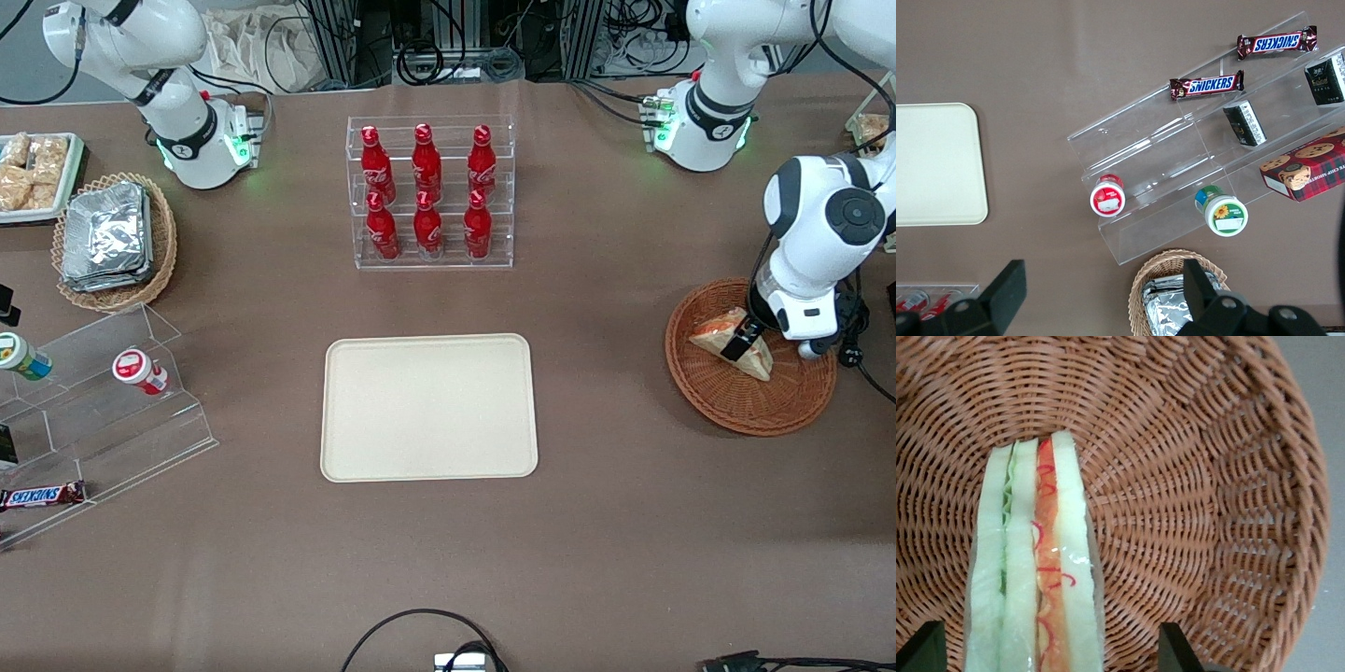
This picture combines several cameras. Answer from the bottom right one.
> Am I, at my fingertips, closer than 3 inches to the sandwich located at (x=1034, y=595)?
Yes
